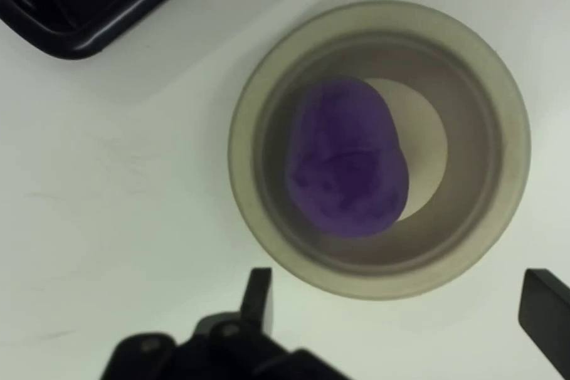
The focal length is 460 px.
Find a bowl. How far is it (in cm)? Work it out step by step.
Location: (244, 150)
Opposite edges: (277, 262), (481, 38)
Apparent span = sqrt((481 - 277)**2 + (262 - 38)**2) = 303 px
Real span ~ 15.6 cm
Distance = focal length * real span / apparent span = 460 * 15.6 / 303 = 23.7 cm
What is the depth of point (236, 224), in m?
0.303
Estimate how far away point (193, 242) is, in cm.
31.1
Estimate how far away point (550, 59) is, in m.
0.253
